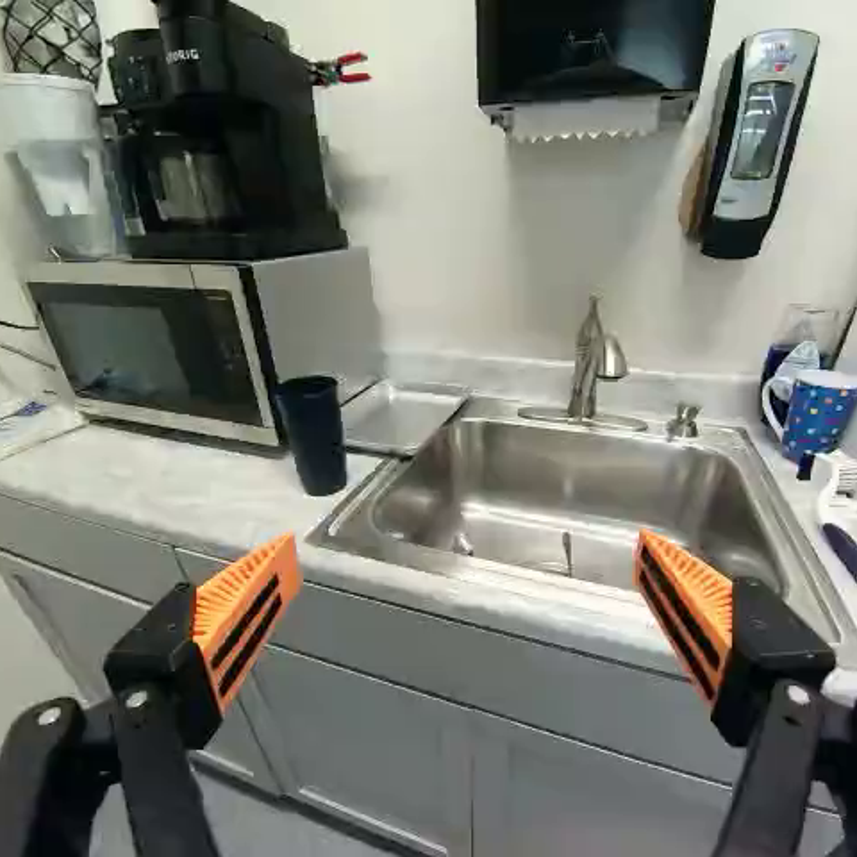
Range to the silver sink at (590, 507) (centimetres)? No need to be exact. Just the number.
87

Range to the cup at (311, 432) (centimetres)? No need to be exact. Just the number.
60

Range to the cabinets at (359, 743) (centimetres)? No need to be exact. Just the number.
70

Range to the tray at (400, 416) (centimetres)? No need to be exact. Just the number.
88

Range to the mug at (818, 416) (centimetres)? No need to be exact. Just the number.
67

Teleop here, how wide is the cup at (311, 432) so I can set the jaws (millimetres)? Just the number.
78

